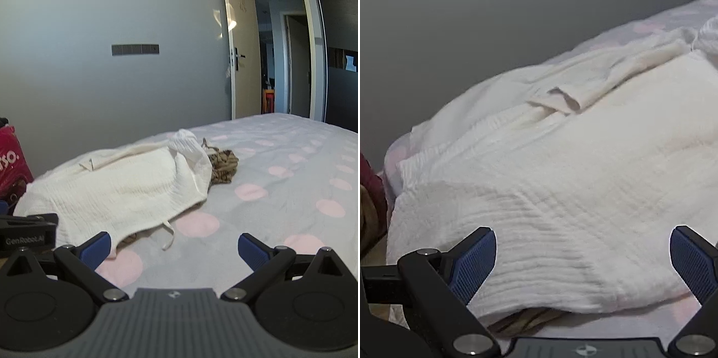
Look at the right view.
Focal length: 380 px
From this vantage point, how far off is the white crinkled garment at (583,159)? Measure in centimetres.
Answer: 30.6 centimeters
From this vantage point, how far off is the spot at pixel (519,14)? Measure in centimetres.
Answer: 147.9 centimeters
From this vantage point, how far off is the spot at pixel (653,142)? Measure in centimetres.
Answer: 31.1 centimeters
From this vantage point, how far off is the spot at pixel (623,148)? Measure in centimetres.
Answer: 30.9 centimeters
